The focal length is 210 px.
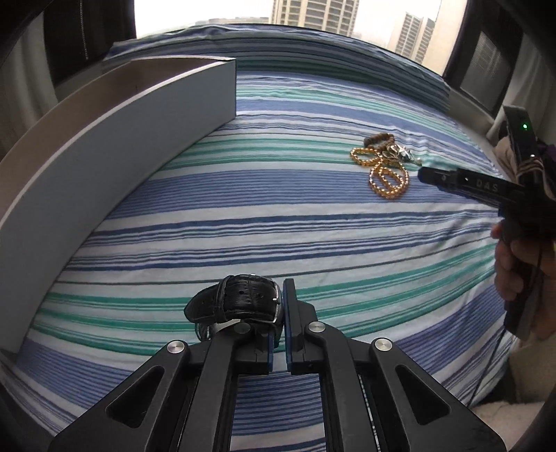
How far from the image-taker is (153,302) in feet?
0.482

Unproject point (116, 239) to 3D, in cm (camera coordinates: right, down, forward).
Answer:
(-16.0, 0.9, 17.1)

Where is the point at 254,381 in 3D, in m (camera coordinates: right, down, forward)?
(-0.016, 0.109, 0.126)

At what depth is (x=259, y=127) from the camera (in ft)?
0.934

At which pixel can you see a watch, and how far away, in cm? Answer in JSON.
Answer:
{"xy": [240, 301], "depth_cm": 8.0}

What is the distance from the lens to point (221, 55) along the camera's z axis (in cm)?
40.2

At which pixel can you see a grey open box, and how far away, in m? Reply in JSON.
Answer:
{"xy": [122, 146], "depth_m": 0.160}

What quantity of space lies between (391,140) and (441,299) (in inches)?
10.22

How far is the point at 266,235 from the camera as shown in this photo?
192 mm

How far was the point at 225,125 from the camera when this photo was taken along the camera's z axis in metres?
0.281

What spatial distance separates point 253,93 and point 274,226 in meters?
0.310

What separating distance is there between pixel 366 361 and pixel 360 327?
0.106m

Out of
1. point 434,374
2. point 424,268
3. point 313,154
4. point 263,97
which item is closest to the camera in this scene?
point 434,374

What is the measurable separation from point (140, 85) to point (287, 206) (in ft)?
1.428

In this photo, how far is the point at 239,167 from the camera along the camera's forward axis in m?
0.235

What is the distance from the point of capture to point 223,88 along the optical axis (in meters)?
0.232

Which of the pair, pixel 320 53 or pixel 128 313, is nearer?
pixel 128 313

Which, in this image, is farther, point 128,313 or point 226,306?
point 128,313

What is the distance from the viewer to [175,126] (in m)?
0.208
